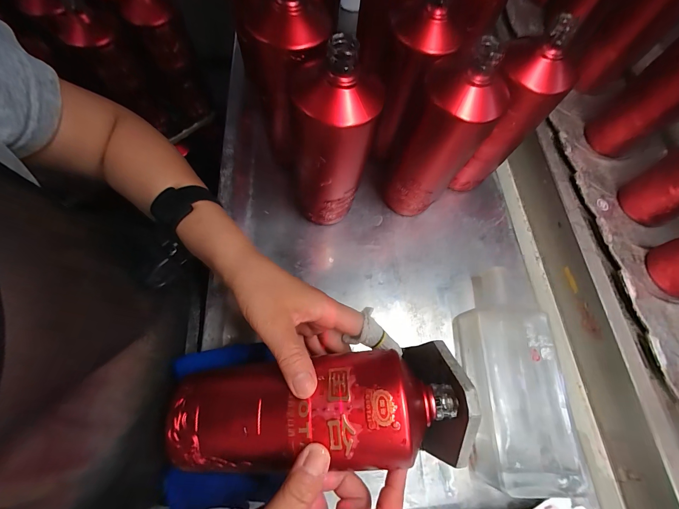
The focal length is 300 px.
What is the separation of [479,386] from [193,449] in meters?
0.269

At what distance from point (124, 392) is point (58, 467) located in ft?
0.187

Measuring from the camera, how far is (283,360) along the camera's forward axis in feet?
0.689

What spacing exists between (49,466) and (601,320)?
1.735ft

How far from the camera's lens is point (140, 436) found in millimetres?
249

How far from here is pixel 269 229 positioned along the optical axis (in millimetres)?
388

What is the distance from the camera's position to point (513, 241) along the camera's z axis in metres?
0.418

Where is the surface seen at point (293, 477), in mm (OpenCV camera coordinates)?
(-29, 140, 187)

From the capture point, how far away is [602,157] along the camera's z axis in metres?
0.471

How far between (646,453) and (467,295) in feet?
0.787

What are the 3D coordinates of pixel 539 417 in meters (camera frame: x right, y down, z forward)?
(0.197, 0.161, 0.293)

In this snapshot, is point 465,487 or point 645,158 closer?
point 465,487

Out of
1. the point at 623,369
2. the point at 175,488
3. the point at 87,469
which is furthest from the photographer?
the point at 623,369

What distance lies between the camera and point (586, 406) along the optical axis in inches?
14.80

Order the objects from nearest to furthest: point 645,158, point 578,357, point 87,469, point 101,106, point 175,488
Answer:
point 87,469
point 175,488
point 101,106
point 578,357
point 645,158

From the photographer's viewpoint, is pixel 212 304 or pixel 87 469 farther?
pixel 212 304

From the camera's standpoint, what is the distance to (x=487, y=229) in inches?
16.68

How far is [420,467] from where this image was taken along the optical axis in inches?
11.95

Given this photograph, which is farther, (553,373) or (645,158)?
(645,158)

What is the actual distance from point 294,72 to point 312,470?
321mm

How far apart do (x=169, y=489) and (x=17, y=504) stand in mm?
96

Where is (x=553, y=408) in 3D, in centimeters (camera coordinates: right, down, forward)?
(21.3, 15.3, 29.7)

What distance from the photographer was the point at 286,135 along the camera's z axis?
339 millimetres
